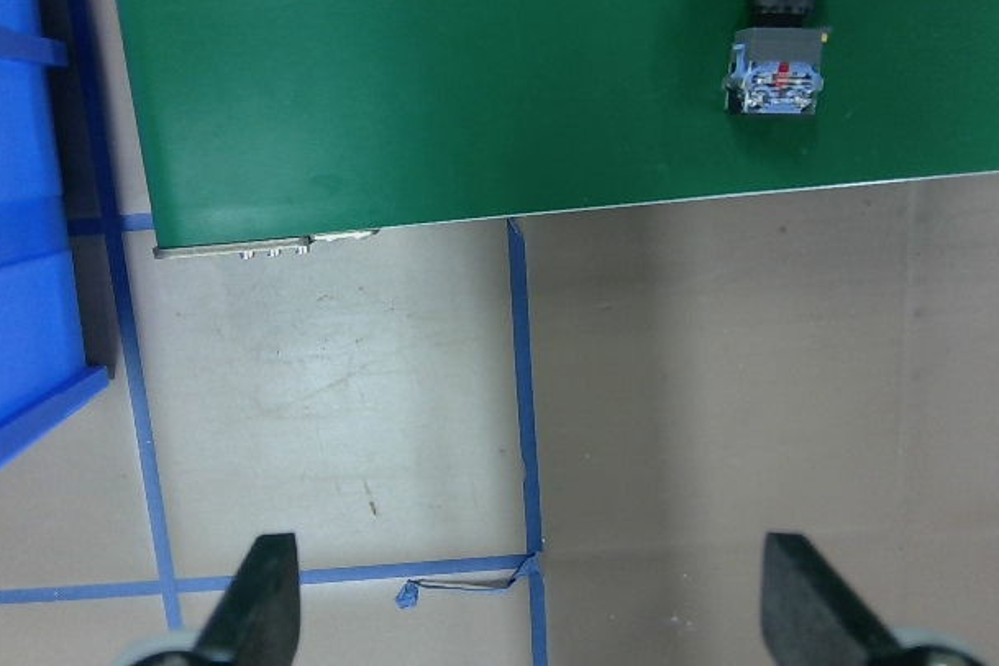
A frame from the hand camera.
Q: how far is the blue bin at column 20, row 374 away from the gripper tips
A: About 34.1 cm
